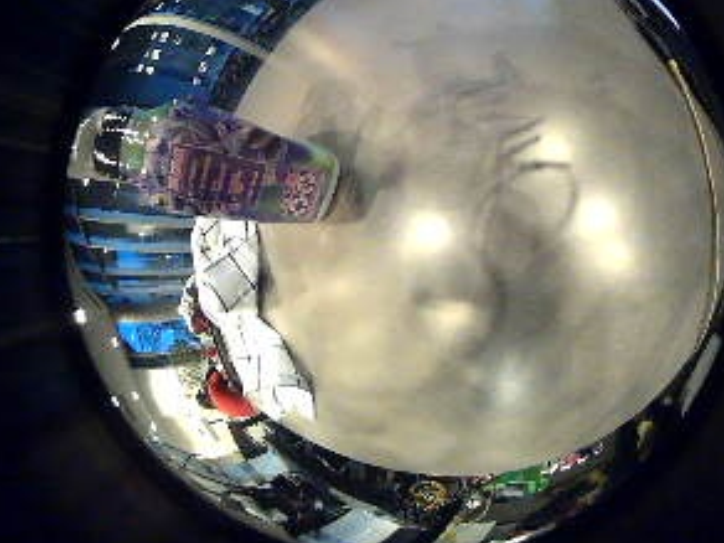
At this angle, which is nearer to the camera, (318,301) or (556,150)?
(556,150)

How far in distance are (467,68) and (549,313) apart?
0.170m

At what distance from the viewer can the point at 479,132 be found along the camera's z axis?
0.074 m

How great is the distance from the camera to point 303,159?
10.1 centimetres

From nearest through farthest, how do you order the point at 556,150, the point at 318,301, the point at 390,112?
the point at 556,150 → the point at 390,112 → the point at 318,301

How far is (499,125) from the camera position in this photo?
6.6cm

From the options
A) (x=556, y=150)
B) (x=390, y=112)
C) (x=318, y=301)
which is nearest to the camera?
(x=556, y=150)

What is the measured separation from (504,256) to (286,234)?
0.692ft

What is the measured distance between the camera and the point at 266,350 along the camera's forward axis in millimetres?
239

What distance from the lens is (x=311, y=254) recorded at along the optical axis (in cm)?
18.3

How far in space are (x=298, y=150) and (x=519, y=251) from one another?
0.141 m

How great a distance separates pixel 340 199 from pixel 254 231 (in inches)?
6.93

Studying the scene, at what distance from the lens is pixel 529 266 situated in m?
0.075

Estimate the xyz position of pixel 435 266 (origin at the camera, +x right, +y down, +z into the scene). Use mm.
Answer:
(44, -2, 109)

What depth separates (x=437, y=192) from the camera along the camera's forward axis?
0.323ft

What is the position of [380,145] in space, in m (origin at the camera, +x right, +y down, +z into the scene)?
(0.011, -0.093, 0.117)

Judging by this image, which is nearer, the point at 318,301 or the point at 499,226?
the point at 499,226

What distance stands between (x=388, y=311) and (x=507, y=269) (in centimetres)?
8.4

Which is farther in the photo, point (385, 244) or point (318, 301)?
point (318, 301)

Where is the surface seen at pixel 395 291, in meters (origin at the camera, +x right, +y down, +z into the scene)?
(0.023, 0.014, 0.130)

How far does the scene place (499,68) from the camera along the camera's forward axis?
0.050 meters

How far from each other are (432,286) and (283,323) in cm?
20.7

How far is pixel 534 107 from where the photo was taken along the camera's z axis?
0.158 feet
